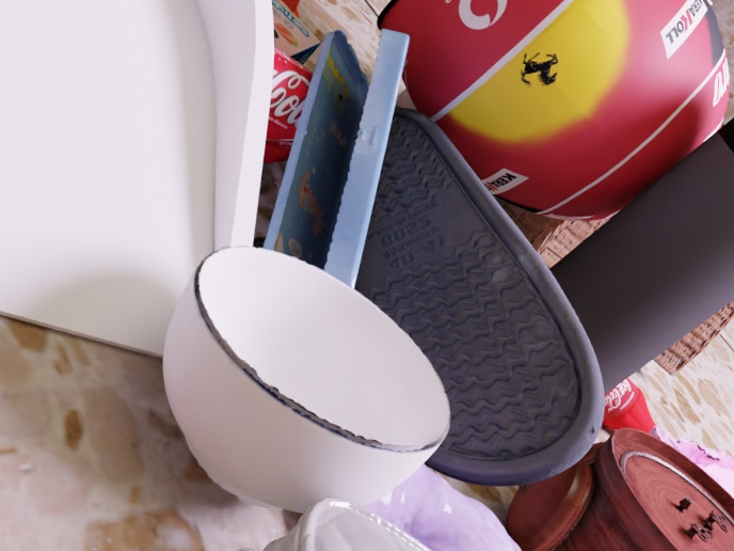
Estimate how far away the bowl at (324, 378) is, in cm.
38.1
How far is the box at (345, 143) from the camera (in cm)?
53.2
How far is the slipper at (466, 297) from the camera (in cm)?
54.6
